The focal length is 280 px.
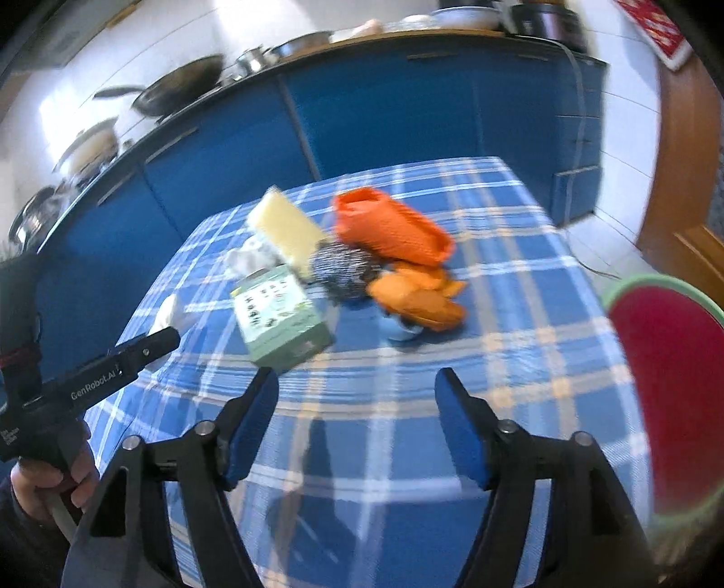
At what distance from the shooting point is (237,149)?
514 mm

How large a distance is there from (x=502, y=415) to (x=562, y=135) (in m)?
1.070

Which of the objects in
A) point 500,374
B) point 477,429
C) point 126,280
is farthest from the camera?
point 126,280

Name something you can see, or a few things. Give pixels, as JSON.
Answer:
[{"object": "red bucket", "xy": [669, 388]}]

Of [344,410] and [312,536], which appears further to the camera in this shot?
[344,410]

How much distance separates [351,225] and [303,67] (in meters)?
0.518

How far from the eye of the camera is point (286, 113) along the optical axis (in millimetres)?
495

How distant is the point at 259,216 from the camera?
229 millimetres

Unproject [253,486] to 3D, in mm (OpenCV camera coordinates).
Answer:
(-64, 115, 133)

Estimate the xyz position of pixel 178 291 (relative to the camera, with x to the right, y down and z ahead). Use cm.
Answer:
(-24.7, -1.0, 32.4)

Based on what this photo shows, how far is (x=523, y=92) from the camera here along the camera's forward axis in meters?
0.547

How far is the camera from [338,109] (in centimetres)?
51.6

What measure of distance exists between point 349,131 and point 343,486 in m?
0.652

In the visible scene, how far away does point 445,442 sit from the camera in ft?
0.417

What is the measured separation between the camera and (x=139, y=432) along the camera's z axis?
17.8cm

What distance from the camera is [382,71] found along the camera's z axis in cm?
47.3

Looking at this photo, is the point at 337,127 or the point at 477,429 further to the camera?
the point at 337,127
